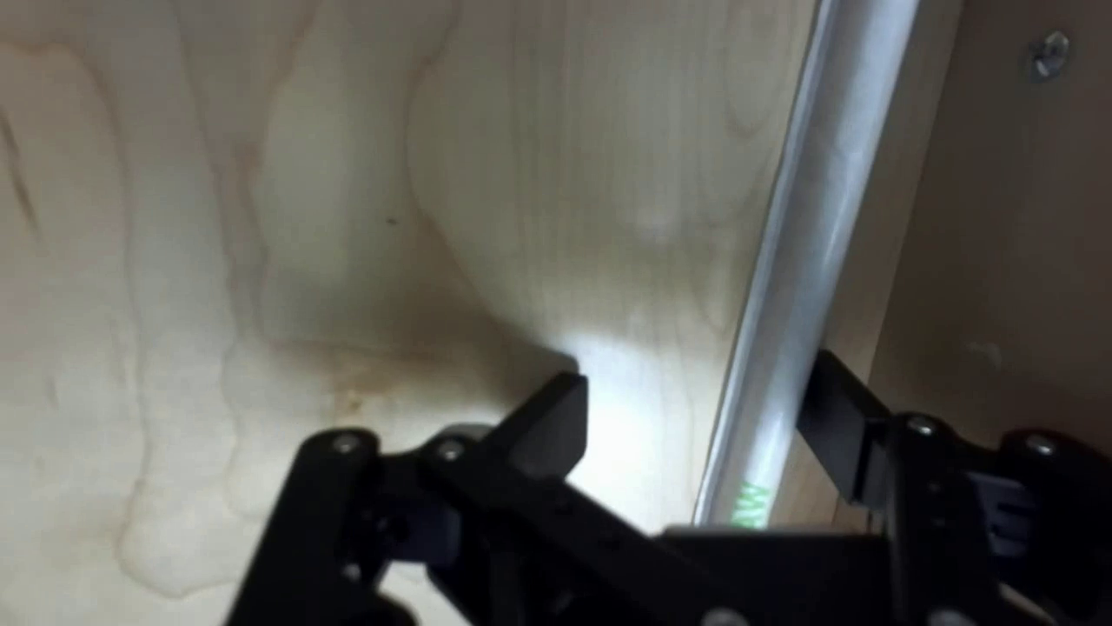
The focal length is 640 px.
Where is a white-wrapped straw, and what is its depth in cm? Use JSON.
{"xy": [812, 247], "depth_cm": 14.0}
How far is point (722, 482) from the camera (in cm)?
16.6
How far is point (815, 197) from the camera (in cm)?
13.7
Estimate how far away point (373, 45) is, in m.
0.114
